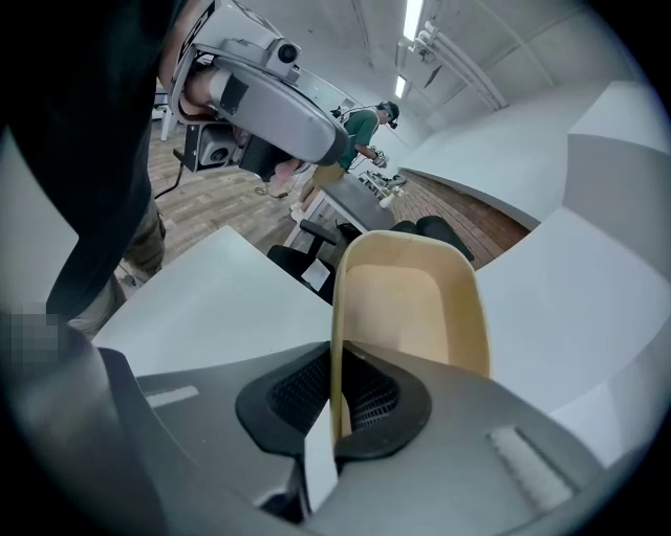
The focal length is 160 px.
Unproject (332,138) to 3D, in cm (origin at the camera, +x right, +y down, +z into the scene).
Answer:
(-0.2, -5.8, 6.2)

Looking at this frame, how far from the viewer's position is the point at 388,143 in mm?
3965

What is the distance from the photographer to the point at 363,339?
0.431ft

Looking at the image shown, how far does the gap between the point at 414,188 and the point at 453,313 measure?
258.0cm

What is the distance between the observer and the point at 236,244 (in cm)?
34.9

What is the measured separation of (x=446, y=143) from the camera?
1746 mm

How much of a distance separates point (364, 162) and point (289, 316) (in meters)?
4.55

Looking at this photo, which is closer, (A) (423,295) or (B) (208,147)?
(B) (208,147)

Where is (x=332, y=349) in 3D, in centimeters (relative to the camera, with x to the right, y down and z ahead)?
(-0.2, 5.3, 9.1)

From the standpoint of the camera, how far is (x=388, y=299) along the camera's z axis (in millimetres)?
138

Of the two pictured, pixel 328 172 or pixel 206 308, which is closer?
pixel 206 308

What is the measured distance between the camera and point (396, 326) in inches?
5.29

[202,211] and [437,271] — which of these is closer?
[437,271]

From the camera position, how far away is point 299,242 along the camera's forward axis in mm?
1684

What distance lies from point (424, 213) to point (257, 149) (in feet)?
5.42

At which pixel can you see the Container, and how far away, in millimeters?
[418,303], 139 millimeters

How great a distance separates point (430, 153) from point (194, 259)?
10.850 ft

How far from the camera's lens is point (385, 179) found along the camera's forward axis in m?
3.05
